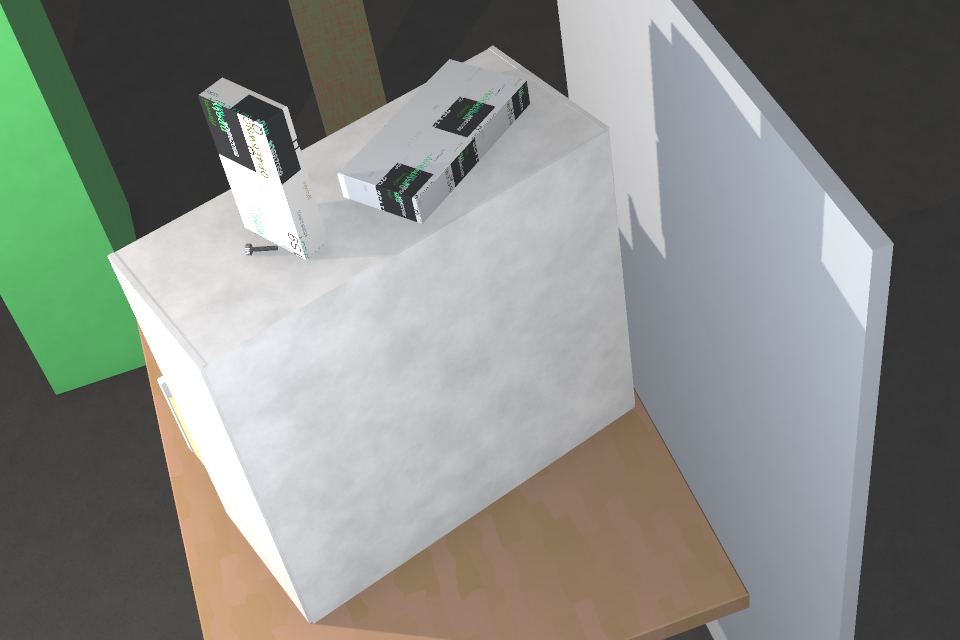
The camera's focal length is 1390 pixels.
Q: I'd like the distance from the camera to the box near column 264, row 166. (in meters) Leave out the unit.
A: 1.30
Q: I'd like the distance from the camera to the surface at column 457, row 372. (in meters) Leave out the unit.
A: 1.52
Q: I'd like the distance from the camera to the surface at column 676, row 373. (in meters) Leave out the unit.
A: 2.03
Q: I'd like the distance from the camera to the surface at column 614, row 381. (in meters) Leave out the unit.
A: 1.71
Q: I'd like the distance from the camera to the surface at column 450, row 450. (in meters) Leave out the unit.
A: 1.59
